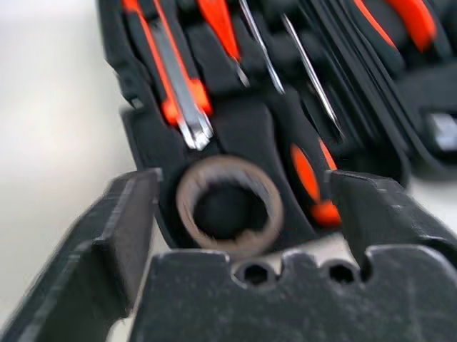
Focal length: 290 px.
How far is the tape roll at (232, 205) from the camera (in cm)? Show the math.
Real size ≈ 5.8 cm
Edges: (176, 190), (284, 219)
Apparent size = √((284 − 176)² + (219 − 190)²) = 112 px
Distance from the camera = focal length × real size / apparent size = 290 × 5.8 / 112 = 15.0 cm
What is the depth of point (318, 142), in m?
0.159
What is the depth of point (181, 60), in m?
0.178
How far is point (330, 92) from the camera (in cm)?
17.8
